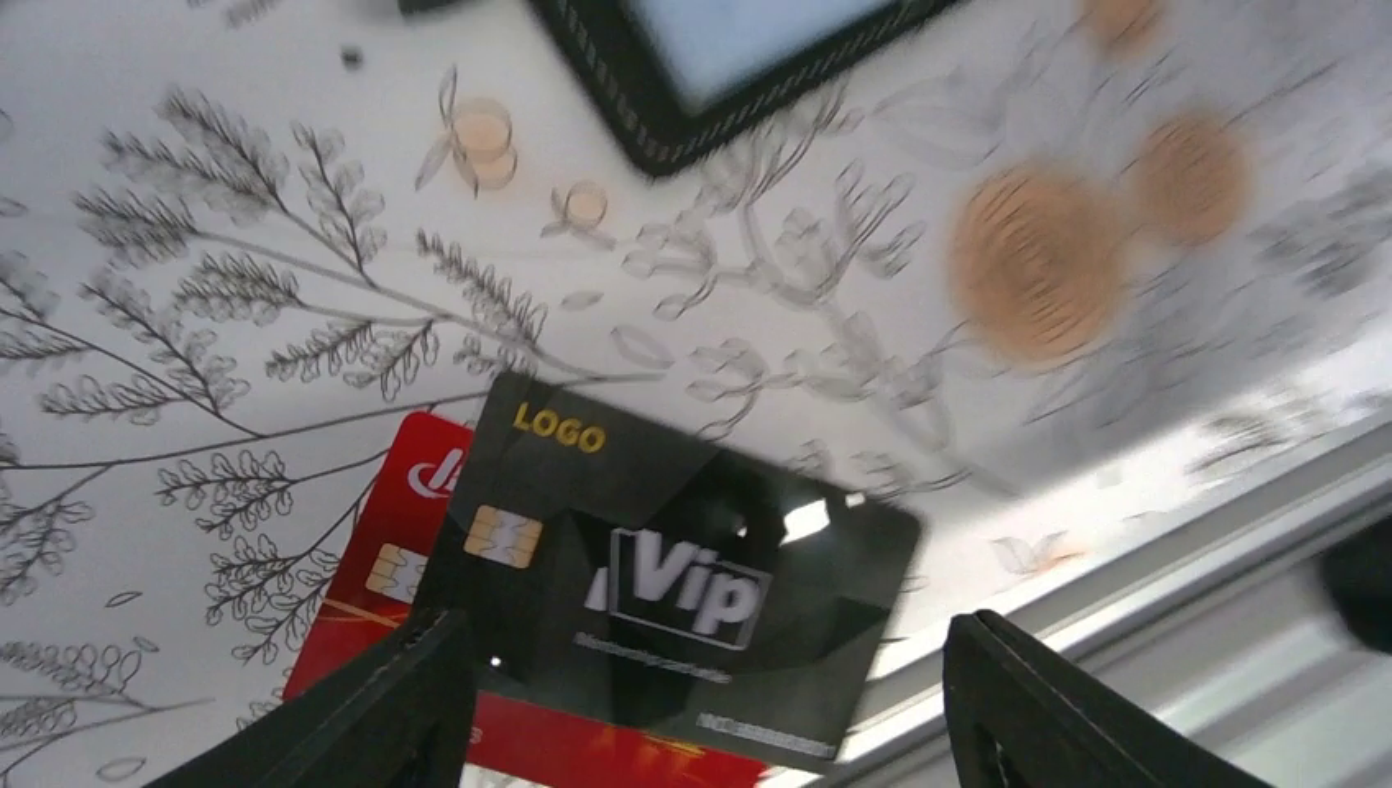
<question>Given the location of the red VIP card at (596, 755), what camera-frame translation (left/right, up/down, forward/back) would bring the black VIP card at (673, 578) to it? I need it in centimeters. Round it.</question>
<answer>left by 1 centimeter, down by 3 centimeters, back by 0 centimeters</answer>
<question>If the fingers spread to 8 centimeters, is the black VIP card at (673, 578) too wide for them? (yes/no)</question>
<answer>no</answer>
